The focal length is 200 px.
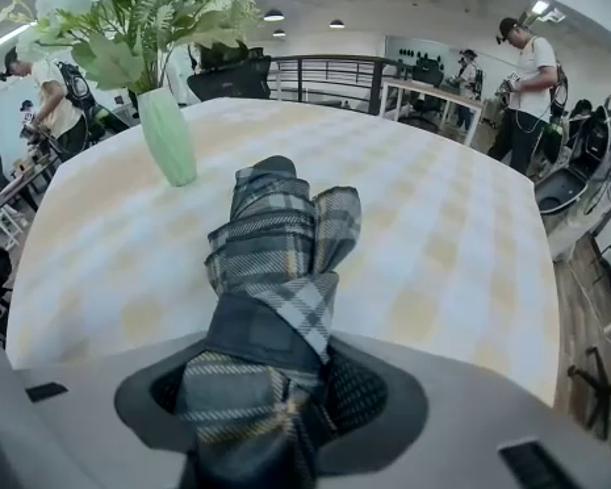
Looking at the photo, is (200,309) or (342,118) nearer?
(200,309)

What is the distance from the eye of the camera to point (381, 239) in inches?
8.34

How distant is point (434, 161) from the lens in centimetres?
35.8

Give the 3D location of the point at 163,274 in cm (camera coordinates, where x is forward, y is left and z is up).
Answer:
(15.7, 13.2, -3.0)

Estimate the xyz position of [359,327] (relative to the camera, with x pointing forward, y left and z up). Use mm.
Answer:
(148, -42, -63)

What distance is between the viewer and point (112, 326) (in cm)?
11.6

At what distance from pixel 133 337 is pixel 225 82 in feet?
4.537

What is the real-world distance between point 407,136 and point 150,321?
0.597 meters

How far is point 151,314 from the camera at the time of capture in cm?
13.0

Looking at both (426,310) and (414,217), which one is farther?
(414,217)

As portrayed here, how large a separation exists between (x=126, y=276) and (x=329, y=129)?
0.494 metres

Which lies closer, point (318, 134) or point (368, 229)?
point (368, 229)

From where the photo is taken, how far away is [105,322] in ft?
0.381

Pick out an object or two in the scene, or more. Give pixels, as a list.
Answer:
- umbrella [277,246]

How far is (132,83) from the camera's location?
4.94 inches

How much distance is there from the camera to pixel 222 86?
35.94 inches

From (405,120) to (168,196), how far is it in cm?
458.0

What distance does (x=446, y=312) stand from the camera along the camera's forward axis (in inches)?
6.24
